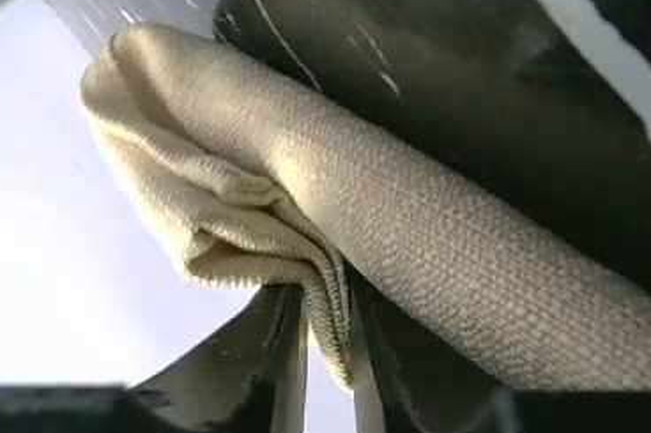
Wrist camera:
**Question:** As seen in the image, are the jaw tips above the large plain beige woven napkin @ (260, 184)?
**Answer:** No.

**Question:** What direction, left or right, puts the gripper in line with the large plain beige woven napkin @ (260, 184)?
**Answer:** Left, I think.

